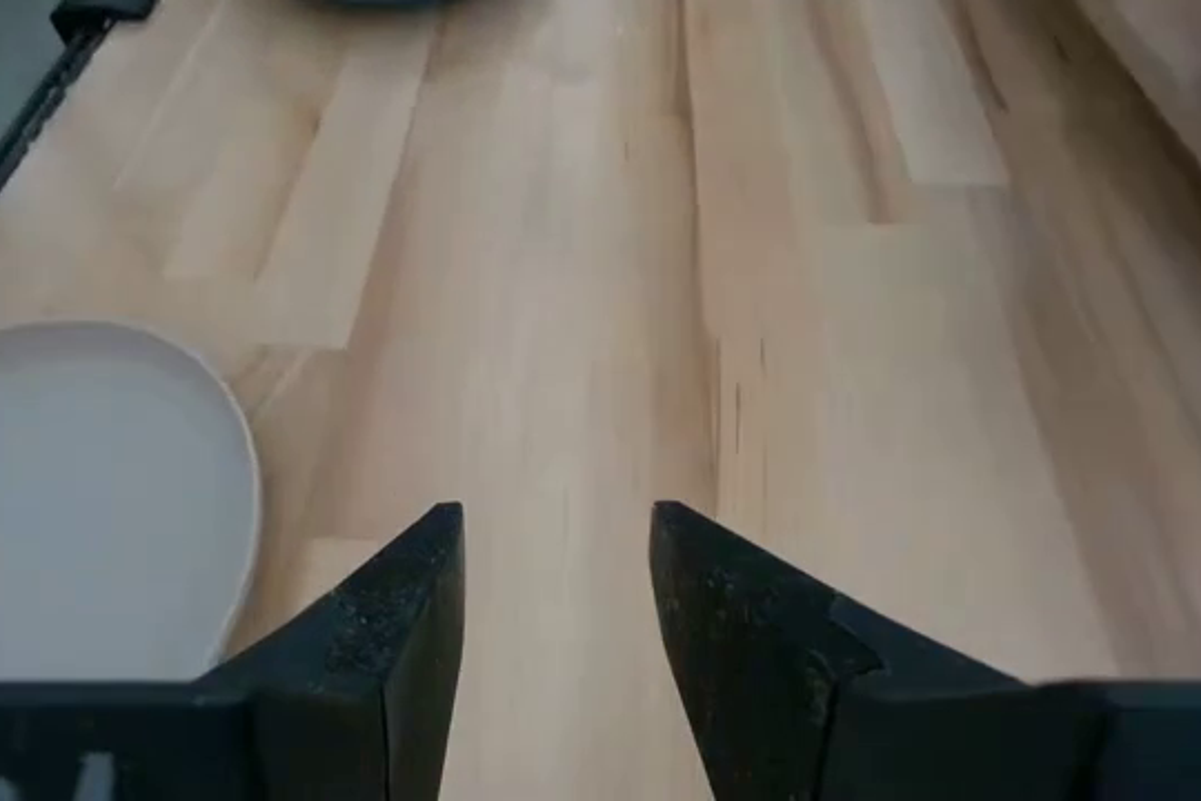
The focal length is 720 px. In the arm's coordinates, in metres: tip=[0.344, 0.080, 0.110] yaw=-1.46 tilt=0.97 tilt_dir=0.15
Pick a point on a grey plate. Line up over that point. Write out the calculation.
Grey plate: pixel (14, 490)
Where the gripper would land: (559, 706)
Gap right in the picture: about -0.188 m
Gap up in the picture: about 0.072 m
Picture right, in the arm's axes = (cos(yaw), sin(yaw)) = (cos(-1.46), sin(-1.46)) = (0.111, -0.994)
Picture up, in the arm's axes = (-sin(yaw), cos(yaw)) = (0.994, 0.111)
Move = gap right * picture right + gap up * picture up = -0.188 * (0.111, -0.994) + 0.072 * (0.994, 0.111) = (0.051, 0.195) m
Target = tip + move = (0.344, 0.080) + (0.051, 0.195) = (0.395, 0.275) m
Distance to move = sqrt(0.051^2 + 0.195^2) = 0.202 m
Lined up before moving (within 0.02 m)? 0.202 >= 0.02, so no
